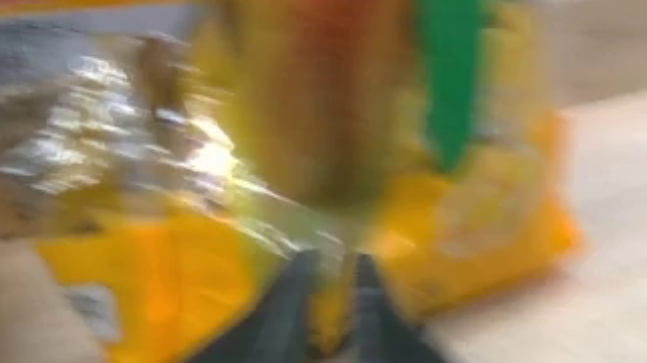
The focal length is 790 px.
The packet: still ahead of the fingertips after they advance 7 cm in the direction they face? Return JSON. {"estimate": false}
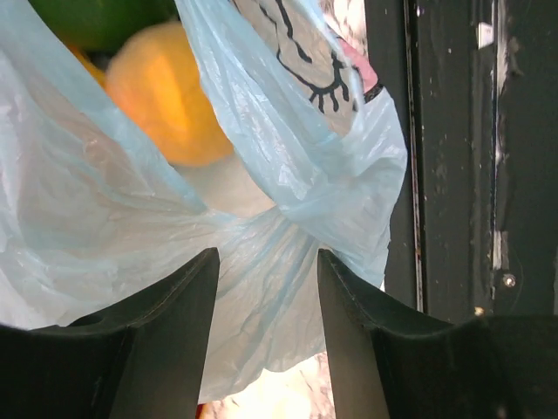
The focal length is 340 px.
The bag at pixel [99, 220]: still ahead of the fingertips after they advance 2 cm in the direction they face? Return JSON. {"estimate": true}
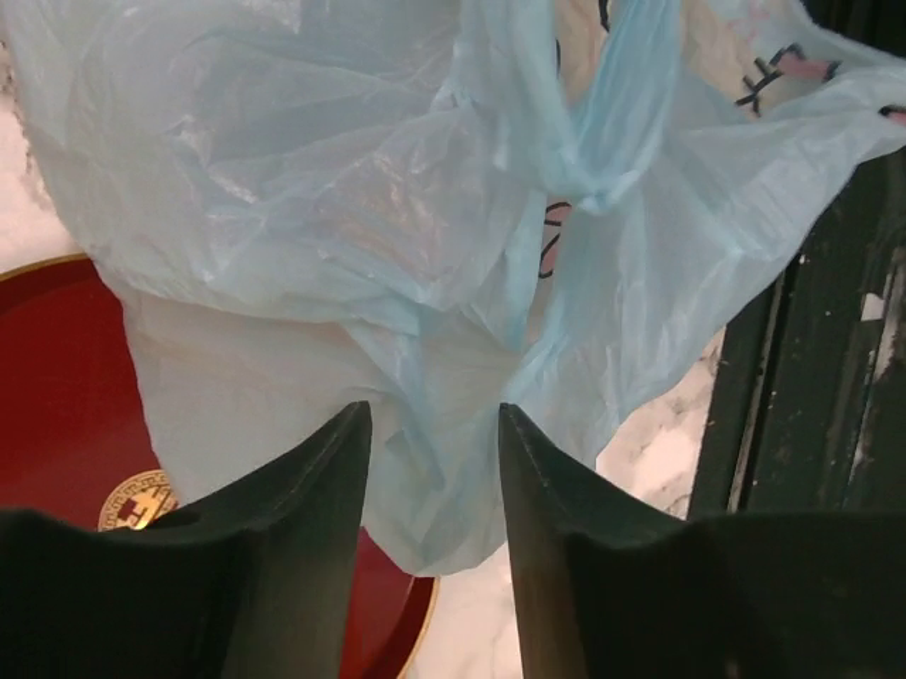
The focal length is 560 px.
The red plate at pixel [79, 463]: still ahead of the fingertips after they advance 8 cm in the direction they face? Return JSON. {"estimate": false}
